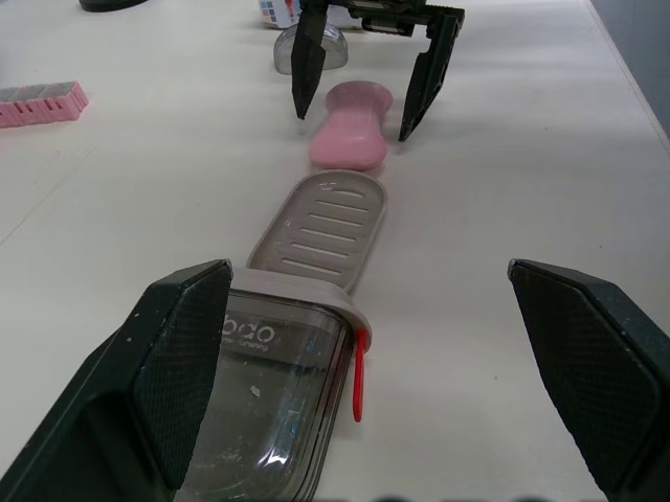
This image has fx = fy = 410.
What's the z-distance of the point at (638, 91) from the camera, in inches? 12.1 inches
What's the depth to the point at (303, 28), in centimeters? 27.5 centimeters
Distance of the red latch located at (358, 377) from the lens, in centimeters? 15.6 centimeters
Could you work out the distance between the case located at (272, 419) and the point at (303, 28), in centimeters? 25.0 centimeters
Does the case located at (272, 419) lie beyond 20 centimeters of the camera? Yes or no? no
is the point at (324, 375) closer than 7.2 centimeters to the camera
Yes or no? no
